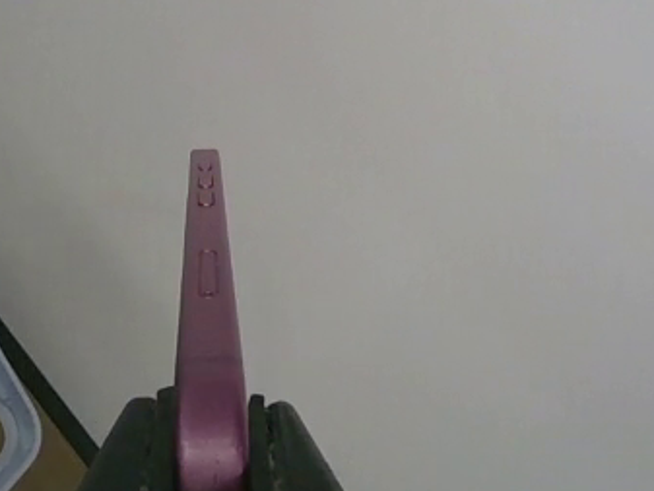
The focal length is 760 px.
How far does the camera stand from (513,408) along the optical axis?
48.0cm

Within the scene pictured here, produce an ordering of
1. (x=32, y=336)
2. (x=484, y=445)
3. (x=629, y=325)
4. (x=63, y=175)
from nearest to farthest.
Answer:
(x=629, y=325), (x=484, y=445), (x=63, y=175), (x=32, y=336)

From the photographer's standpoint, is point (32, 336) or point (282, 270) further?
point (32, 336)

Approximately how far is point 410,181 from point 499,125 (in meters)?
0.060

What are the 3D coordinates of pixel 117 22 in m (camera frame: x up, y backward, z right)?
(0.151, -0.490, -0.142)

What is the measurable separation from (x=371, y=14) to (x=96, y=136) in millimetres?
208

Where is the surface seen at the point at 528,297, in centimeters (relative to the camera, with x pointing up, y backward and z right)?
(-2.9, -46.3, 11.5)

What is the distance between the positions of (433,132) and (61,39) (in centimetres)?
26.4

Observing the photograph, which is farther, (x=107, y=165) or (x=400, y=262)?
(x=107, y=165)

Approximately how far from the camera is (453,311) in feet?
1.562

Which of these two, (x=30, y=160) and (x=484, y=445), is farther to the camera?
(x=30, y=160)

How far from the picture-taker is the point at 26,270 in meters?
0.550

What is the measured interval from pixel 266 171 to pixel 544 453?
23.6 centimetres

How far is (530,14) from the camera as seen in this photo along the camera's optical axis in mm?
429

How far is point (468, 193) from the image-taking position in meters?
0.458

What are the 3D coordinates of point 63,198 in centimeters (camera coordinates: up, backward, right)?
(3.3, -52.9, -19.1)

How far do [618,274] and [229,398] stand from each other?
40.2 cm

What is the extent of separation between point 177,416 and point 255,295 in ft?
1.402

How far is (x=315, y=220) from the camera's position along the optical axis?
485 mm

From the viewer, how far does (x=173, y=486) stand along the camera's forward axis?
7.6 cm

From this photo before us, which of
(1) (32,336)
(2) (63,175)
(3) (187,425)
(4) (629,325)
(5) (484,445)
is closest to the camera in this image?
(3) (187,425)

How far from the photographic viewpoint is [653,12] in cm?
41.4

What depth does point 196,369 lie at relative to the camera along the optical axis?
0.089 m
